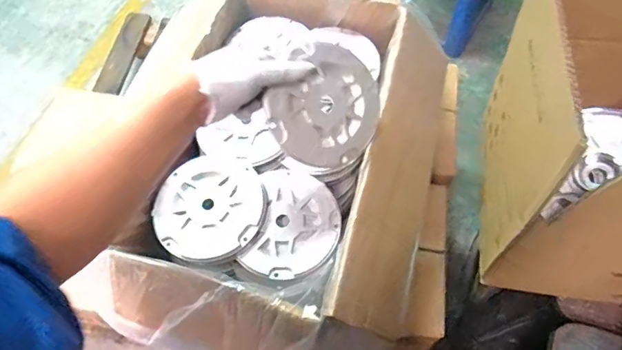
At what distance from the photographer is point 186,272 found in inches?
19.96

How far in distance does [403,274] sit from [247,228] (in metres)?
0.20

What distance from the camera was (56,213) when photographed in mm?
372

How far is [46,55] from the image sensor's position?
5.334 feet

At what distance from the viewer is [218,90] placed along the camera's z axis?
1.456ft

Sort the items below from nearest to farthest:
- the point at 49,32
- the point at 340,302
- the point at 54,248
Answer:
the point at 54,248 < the point at 340,302 < the point at 49,32

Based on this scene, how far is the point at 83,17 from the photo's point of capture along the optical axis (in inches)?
67.23

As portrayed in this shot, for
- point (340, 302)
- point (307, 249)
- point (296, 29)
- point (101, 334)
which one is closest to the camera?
point (340, 302)

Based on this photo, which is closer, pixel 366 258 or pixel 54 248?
pixel 54 248

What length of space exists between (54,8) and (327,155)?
1.62 m

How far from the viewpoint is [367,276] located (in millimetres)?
530

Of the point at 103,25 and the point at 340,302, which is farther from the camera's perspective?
the point at 103,25

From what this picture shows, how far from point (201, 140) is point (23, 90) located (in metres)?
1.27

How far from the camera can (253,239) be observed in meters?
0.56

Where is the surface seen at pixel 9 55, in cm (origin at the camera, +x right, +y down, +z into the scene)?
(-102.7, -40.8, 161.2)

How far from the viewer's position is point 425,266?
27.82 inches

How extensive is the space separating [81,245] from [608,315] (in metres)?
0.62

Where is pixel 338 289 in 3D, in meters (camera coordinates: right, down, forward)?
(0.029, 0.120, 0.496)

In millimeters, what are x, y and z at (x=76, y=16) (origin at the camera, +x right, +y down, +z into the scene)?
(-843, -570, 1702)

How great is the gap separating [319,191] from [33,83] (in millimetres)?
1437

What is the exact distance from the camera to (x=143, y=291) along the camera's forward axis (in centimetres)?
51.3

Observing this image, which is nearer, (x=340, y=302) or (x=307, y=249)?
(x=340, y=302)

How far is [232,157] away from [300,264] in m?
0.17
